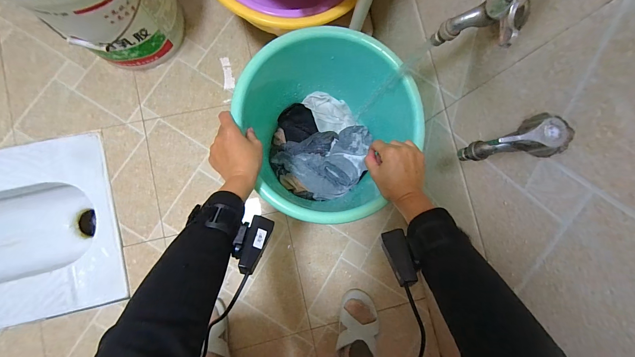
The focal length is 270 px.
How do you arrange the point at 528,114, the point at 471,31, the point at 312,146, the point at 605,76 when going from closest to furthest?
1. the point at 605,76
2. the point at 528,114
3. the point at 471,31
4. the point at 312,146

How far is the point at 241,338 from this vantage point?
65.8 cm

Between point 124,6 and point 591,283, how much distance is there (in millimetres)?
807

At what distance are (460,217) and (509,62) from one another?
25.9cm

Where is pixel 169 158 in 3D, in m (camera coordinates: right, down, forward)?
(-0.376, -0.050, 0.692)

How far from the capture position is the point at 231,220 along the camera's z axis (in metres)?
0.32

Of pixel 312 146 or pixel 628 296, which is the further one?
pixel 312 146

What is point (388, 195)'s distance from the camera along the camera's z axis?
0.41 metres

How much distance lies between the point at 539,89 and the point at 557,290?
23.4cm

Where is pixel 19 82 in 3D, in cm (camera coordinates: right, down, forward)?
(-75.0, -24.0, 68.6)

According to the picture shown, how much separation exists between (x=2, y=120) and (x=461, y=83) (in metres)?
1.02

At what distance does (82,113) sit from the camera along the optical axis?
0.68 m

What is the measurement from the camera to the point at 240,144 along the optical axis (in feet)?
1.30

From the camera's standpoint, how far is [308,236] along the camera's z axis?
0.69 meters

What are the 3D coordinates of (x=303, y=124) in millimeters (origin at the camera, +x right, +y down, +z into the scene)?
(-35, -129, 652)

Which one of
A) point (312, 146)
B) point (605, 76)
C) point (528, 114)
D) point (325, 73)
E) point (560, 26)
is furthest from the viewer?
point (312, 146)

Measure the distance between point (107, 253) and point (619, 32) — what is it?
0.93 meters

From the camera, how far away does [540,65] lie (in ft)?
0.93

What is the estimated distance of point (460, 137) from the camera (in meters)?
0.44

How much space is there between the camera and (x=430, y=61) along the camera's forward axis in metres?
0.46

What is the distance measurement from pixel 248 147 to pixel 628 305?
1.468ft

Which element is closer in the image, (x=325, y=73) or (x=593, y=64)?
(x=593, y=64)

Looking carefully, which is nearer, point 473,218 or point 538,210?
point 538,210
